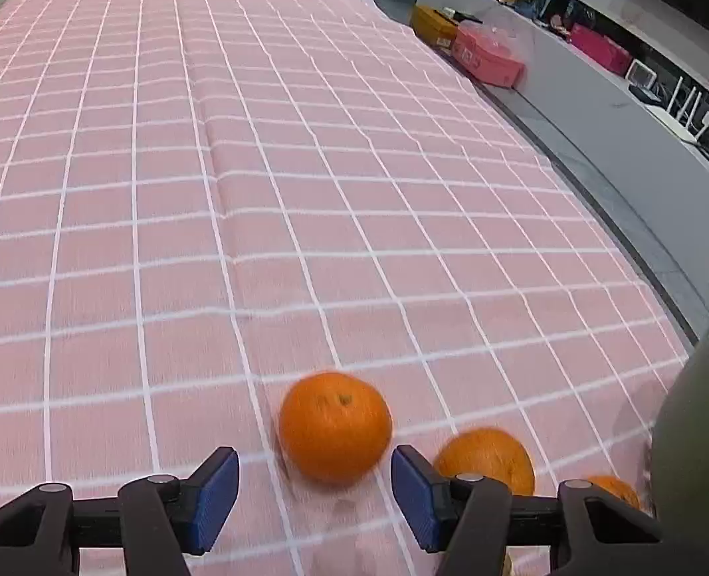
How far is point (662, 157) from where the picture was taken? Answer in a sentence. It's roughly 1.333 metres from the lens.
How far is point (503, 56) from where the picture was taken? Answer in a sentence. It's roughly 1.777 metres from the lens.
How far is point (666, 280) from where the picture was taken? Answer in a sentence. It's roughly 1.240 metres from the lens.
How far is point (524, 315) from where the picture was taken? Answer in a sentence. It's roughly 0.305 metres from the lens.
